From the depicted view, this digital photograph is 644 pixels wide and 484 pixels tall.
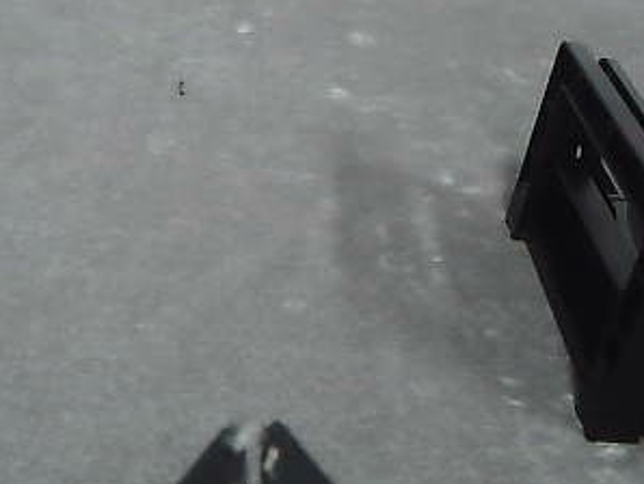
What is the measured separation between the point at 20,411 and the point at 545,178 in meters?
0.209

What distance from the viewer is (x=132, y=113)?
435 millimetres

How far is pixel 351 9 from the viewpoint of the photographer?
0.576 m

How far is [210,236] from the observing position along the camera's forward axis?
0.363 metres

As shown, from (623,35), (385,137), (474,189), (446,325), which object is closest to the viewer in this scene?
(446,325)

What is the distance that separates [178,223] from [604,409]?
16.4cm

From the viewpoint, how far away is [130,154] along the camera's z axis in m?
0.404

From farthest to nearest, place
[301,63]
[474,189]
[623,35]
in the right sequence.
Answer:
[623,35] > [301,63] > [474,189]

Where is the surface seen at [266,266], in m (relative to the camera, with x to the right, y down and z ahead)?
(-0.020, 0.009, 0.352)

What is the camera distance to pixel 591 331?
0.319 m

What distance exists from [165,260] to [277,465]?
24.5 centimetres

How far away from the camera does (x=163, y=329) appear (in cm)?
31.5

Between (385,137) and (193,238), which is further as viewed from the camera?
(385,137)

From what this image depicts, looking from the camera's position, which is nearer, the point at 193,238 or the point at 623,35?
the point at 193,238

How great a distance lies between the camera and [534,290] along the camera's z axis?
0.366m

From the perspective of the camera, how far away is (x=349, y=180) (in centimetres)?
41.2

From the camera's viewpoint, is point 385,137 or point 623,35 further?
point 623,35

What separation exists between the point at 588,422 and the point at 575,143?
10.0cm

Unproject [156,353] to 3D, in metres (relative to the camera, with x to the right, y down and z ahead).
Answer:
(-0.052, 0.035, 0.306)

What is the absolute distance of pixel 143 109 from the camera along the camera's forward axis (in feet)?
1.438

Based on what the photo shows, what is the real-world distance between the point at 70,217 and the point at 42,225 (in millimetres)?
11

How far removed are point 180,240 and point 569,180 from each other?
0.140 m

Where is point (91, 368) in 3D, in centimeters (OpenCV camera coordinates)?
(-7.0, 3.9, 29.6)
